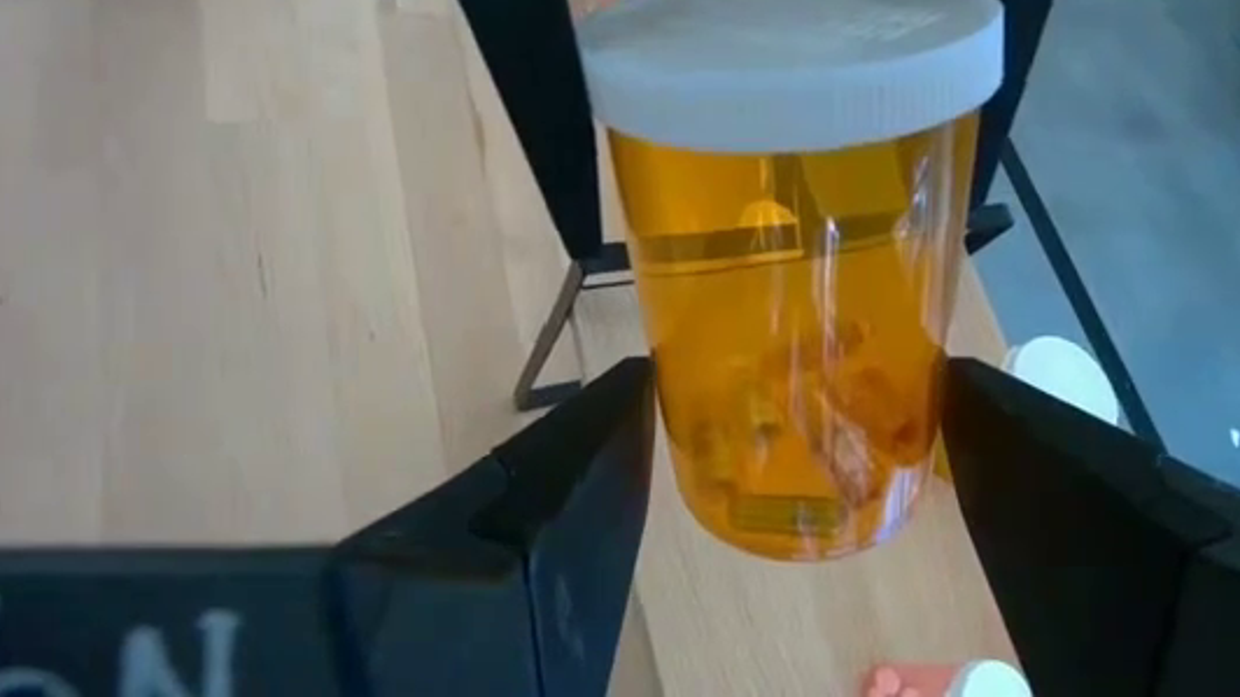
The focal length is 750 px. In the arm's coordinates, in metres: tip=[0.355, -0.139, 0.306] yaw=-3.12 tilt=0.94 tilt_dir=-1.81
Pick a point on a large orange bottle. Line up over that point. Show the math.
Large orange bottle: pixel (798, 313)
Going straight down, the gripper lands at: (800, 403)
Error right in the image ≈ -0.012 m
Error up in the image ≈ -0.001 m
Image right, in the arm's axes = (cos(yaw), sin(yaw)) = (cos(-3.12), sin(-3.12)) = (-1.000, -0.022)
Image up, in the arm's axes = (-sin(yaw), cos(yaw)) = (0.022, -1.000)
Move = error right · image right + error up · image up = -0.012 · (-1.000, -0.022) + (-0.001) · (0.022, -1.000) = (0.012, 0.001) m
New position = tip + move = (0.355, -0.139) + (0.012, 0.001) = (0.367, -0.138) m
Length of the move = √(0.012² + 0.001²) = 0.012 m
Lined up already (within 0.02 m)? 0.012 < 0.02, so yes
